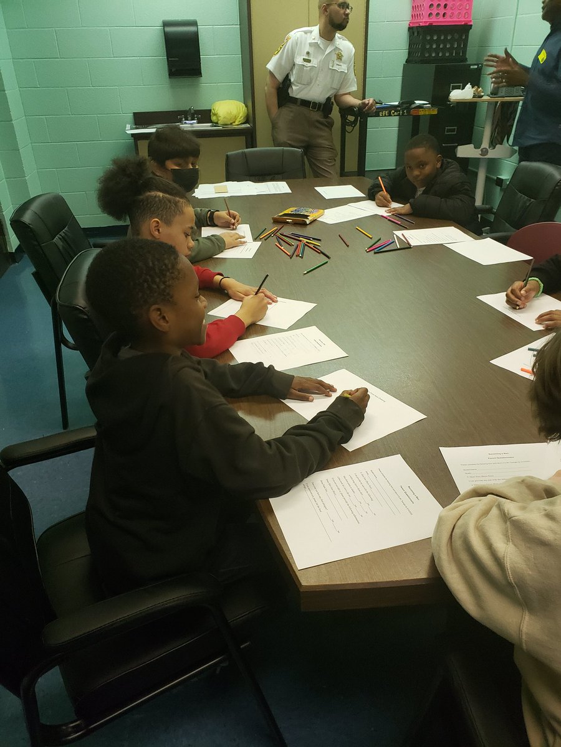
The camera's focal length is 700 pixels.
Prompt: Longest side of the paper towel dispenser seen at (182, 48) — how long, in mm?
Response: 340mm

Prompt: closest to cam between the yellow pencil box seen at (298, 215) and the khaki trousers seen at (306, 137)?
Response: The yellow pencil box

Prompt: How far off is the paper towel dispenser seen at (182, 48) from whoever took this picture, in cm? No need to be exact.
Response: 421cm

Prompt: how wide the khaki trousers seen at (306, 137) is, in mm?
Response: 360mm

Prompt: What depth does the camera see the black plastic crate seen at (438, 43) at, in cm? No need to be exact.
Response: 432cm

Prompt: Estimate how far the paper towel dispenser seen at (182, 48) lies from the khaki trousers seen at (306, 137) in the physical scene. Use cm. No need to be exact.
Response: 92cm

